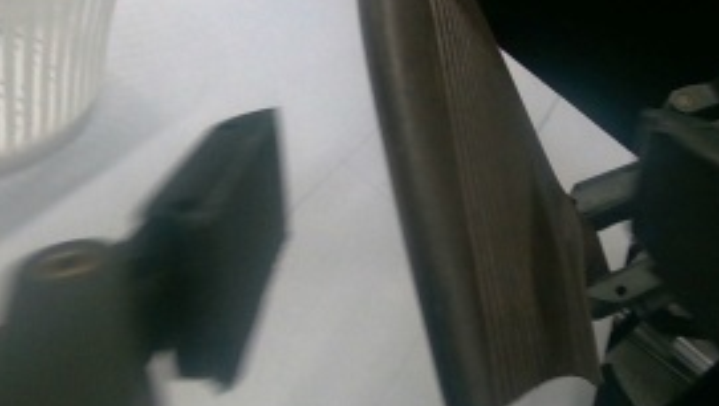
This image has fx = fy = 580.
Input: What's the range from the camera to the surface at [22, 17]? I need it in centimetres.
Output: 19.9 cm
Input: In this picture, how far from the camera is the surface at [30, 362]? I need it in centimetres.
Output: 6.5 cm
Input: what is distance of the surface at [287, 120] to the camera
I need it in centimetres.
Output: 34.4 cm
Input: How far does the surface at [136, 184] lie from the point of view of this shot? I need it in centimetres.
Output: 27.8 cm
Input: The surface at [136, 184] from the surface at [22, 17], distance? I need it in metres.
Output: 0.095 m
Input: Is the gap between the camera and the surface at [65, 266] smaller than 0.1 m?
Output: yes
